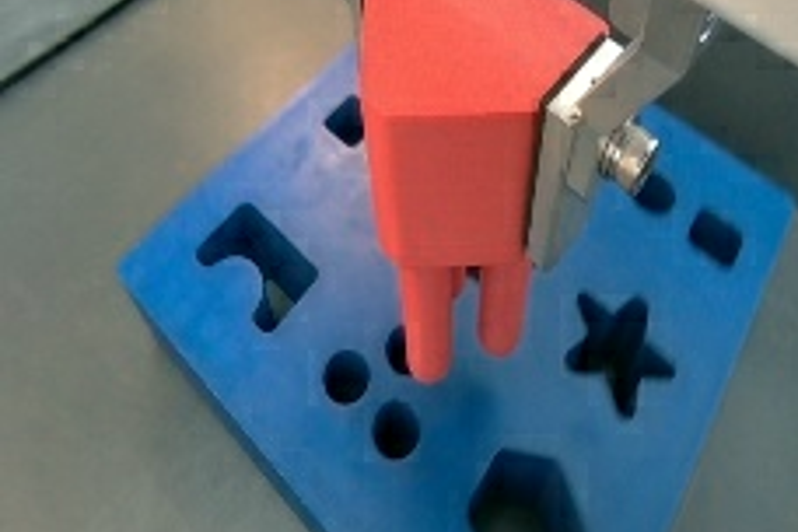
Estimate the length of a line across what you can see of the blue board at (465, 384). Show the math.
Real size ≈ 23.5 cm
Endpoints: (313, 523), (719, 153)
Size in pixels = √((719 − 313)² + (523 − 153)²) = 549 px
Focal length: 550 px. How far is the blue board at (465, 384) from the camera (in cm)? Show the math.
Distance from the camera = focal length × real size / size in pixels = 550 × 23.5 / 549 = 23.5 cm
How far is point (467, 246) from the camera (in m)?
0.13
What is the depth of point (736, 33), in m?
0.31
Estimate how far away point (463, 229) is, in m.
0.13
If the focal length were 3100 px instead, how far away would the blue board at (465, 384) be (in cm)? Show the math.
Distance from the camera = focal length × real size / size in pixels = 3100 × 23.5 / 549 = 132.7 cm
